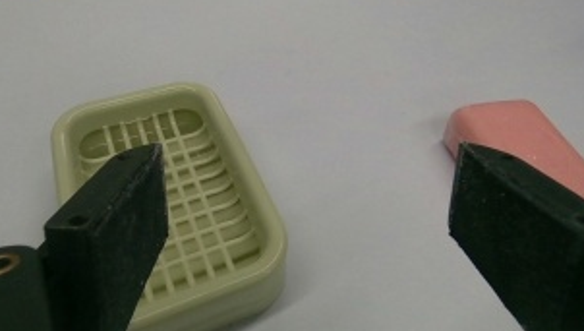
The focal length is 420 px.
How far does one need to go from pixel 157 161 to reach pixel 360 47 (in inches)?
9.99

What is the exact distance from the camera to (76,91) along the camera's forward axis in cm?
25.7

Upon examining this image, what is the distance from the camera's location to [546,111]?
0.290 metres

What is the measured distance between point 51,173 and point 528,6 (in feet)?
1.326

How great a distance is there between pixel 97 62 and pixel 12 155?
0.087 metres

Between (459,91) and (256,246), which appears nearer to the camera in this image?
(256,246)

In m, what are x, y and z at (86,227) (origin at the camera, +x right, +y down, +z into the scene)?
(-0.032, 0.010, 0.064)

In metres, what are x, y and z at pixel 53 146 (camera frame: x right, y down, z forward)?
(-0.113, -0.009, 0.190)

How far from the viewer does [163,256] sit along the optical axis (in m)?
0.179

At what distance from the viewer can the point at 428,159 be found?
25.1cm

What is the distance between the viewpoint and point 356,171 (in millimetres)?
240

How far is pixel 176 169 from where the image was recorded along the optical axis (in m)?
0.208

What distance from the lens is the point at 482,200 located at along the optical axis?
0.091m

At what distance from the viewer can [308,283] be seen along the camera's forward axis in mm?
196

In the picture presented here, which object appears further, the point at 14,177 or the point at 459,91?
the point at 459,91

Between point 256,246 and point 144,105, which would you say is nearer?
point 256,246

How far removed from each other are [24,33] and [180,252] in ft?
0.741
